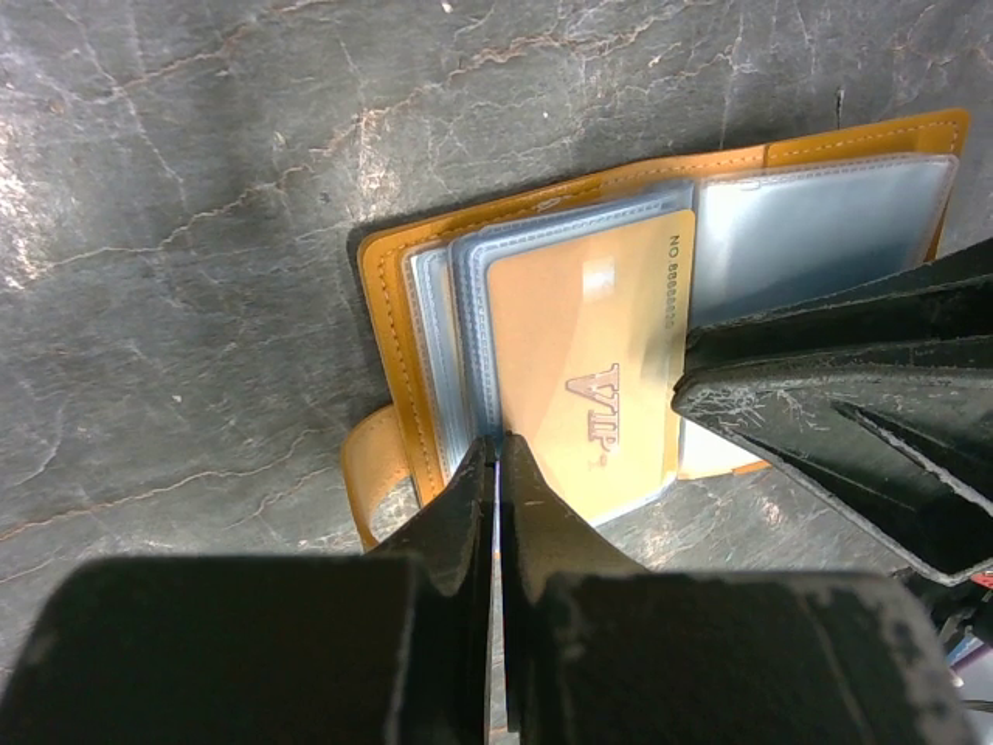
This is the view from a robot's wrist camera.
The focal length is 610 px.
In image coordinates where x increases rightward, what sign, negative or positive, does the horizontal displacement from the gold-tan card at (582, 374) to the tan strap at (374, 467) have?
negative

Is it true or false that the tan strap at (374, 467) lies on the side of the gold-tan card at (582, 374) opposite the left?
false

